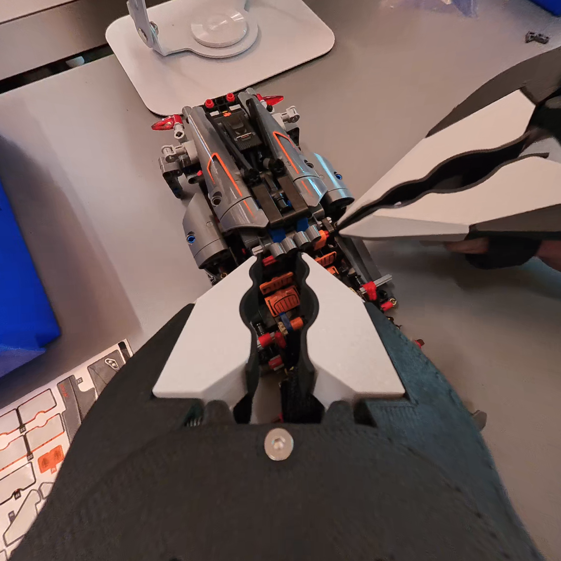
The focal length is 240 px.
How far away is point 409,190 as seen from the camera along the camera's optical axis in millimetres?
133

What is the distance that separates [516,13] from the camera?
0.287 meters

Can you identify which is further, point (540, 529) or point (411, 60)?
point (411, 60)

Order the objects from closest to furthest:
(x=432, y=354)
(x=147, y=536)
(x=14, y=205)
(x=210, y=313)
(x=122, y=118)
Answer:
(x=147, y=536), (x=210, y=313), (x=432, y=354), (x=14, y=205), (x=122, y=118)

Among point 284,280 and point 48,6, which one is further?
point 48,6

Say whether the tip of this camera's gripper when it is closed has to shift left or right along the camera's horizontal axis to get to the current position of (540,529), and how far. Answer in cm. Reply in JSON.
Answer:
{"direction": "right", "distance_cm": 16.1}

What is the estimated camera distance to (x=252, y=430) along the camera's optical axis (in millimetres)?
51

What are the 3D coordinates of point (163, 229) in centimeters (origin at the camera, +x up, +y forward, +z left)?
(4.4, 20.2, 10.0)

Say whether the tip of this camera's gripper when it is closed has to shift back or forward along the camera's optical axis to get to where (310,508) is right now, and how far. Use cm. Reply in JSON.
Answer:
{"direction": "back", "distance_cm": 11.1}

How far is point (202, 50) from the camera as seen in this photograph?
253 mm

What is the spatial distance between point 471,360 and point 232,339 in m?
0.189

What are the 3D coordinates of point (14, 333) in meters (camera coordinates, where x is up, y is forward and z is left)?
(-0.031, 0.136, 0.154)

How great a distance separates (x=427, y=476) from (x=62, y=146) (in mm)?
341

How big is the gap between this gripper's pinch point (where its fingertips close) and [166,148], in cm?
11.0

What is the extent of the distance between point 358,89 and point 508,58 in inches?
7.14

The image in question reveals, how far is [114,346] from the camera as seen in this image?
17.5 centimetres

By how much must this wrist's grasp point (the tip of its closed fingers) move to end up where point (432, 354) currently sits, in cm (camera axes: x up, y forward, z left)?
(-7.1, 2.4, -11.3)

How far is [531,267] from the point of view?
0.195m

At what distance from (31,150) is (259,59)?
0.246m

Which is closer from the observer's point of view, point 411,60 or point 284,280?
point 284,280

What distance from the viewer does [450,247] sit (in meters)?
0.142

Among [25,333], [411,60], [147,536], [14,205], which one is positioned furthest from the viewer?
[411,60]

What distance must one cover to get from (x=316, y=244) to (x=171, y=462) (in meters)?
0.123

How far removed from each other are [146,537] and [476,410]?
21.0 cm

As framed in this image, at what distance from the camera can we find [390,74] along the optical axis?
25.7 cm

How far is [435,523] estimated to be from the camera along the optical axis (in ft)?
0.129

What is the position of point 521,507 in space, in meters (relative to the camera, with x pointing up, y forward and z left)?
(-0.144, 0.149, -0.153)
